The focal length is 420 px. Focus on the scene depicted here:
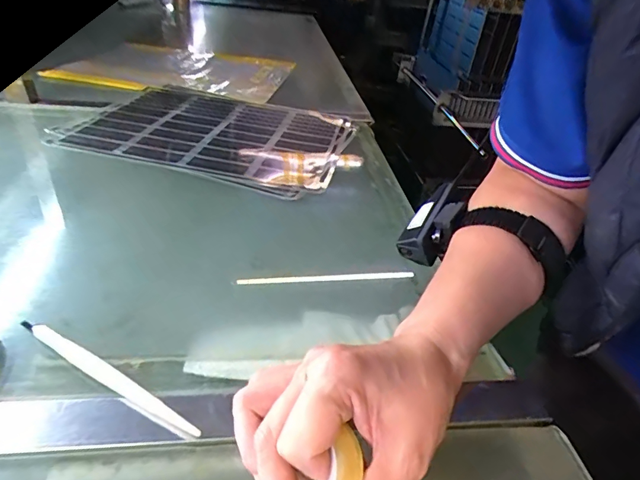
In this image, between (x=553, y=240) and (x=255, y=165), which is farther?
(x=255, y=165)

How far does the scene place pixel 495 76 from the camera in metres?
1.035

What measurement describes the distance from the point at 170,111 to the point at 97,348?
0.443 metres

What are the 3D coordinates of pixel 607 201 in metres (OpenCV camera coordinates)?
(0.146, -0.019, 0.215)

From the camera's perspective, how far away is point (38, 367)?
265 mm

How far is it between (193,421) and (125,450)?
0.036 meters

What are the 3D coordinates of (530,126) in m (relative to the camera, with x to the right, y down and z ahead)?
(0.139, -0.075, 0.280)

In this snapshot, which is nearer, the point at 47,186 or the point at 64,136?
the point at 47,186

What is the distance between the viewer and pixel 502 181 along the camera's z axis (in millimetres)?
331

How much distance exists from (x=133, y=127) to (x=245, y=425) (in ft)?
1.555

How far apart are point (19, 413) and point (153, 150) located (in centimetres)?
34.8

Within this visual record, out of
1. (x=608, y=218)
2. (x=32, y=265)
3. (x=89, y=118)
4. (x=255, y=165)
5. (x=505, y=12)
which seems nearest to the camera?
(x=608, y=218)

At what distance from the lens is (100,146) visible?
0.513 metres

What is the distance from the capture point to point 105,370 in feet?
0.849

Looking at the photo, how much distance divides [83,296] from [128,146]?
0.867 ft

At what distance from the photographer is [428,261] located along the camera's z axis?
34.0 cm

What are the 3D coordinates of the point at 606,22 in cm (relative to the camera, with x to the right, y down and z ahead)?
(12.7, -9.6, 18.7)

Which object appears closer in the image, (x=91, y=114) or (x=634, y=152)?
(x=634, y=152)

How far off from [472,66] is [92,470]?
3.463 ft

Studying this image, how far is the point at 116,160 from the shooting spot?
1.601 feet

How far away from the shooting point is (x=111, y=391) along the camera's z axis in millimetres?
249

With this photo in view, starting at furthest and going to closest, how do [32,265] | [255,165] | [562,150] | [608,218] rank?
1. [255,165]
2. [32,265]
3. [562,150]
4. [608,218]

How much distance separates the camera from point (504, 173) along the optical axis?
33.2cm
